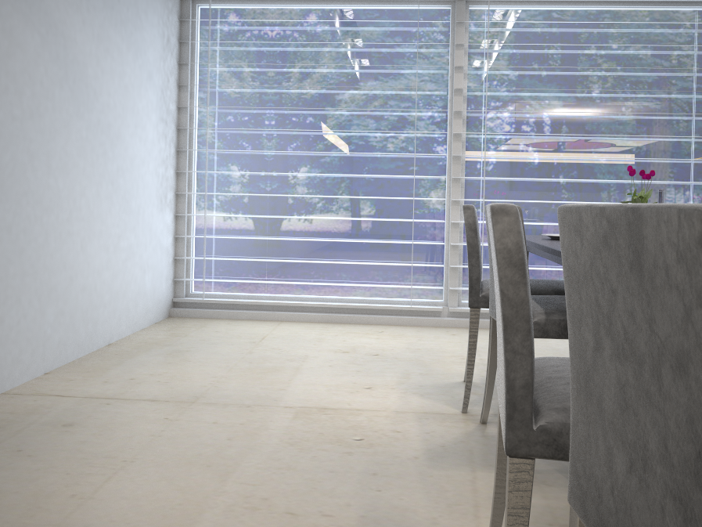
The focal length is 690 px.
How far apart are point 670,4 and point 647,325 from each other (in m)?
4.29

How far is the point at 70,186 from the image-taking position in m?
3.12

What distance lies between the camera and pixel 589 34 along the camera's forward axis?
4262 mm

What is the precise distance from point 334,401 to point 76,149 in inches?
65.1

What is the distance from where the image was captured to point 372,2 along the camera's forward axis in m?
4.33

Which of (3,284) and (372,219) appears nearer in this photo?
(3,284)

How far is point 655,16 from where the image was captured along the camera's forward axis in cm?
422

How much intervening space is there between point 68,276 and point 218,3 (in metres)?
2.20

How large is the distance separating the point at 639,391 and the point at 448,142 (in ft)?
12.6

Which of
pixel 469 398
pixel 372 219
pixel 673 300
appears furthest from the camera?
pixel 372 219

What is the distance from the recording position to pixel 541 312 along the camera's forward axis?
6.63 feet

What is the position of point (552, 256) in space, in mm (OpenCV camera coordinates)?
(674, -24, 2301)

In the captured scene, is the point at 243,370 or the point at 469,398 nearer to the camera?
the point at 469,398

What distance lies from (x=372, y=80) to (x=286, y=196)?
0.94 m

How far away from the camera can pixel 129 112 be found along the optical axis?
371 cm

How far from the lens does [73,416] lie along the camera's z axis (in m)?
2.44

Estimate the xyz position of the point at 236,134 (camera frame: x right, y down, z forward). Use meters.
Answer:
(-0.75, -0.85, 4.52)

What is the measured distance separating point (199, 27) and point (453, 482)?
3.58 meters

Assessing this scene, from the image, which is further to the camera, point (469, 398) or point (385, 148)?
point (385, 148)

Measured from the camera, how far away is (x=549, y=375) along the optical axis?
125 centimetres

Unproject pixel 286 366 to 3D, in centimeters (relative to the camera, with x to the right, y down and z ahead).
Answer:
(-29, 47, 321)

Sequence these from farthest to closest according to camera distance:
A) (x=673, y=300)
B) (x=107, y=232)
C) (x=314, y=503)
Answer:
(x=107, y=232), (x=314, y=503), (x=673, y=300)

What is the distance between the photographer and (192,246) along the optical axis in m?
4.60
